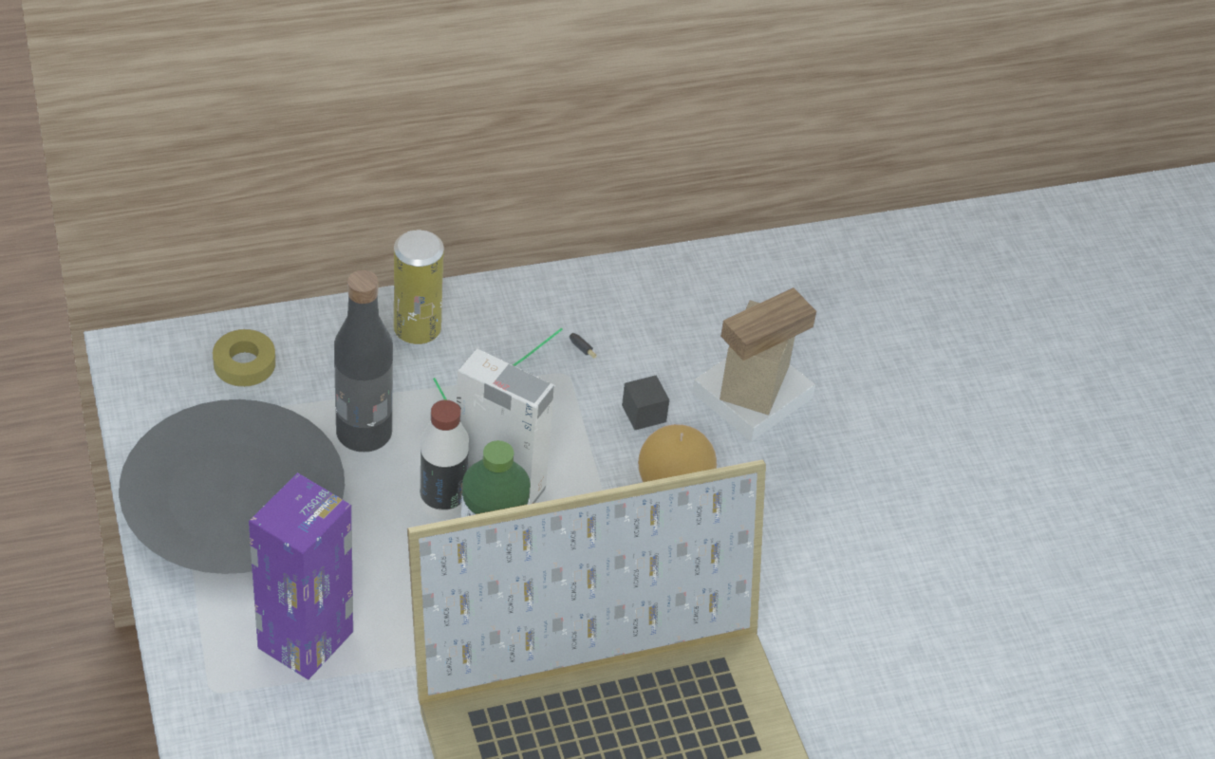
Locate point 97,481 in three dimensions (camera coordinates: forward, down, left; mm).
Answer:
(3039, 135, 673)

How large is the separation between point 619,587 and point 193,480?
0.48 metres

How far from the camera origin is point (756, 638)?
230.4 centimetres

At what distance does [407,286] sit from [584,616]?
45.5 cm

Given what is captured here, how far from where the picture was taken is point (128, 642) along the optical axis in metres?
3.27

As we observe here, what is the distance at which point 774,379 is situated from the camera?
244.1 cm

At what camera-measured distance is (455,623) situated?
2180mm

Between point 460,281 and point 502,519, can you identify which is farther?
point 460,281

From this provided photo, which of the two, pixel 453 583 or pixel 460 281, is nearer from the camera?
pixel 453 583

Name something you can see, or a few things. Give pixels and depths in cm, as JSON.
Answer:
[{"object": "laptop", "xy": [601, 626], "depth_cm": 223.9}, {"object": "plug", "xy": [582, 344], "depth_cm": 255.0}]

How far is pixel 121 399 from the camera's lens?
2.46 metres

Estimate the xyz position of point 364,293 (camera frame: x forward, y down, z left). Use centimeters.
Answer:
(227.9, -8.5, 24.0)

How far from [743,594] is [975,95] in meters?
0.95

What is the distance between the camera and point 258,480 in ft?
7.87

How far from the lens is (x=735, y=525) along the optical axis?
2.22 meters

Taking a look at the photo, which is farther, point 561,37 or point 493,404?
point 561,37

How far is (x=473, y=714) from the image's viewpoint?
7.280 feet

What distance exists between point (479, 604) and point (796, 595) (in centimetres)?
36.4
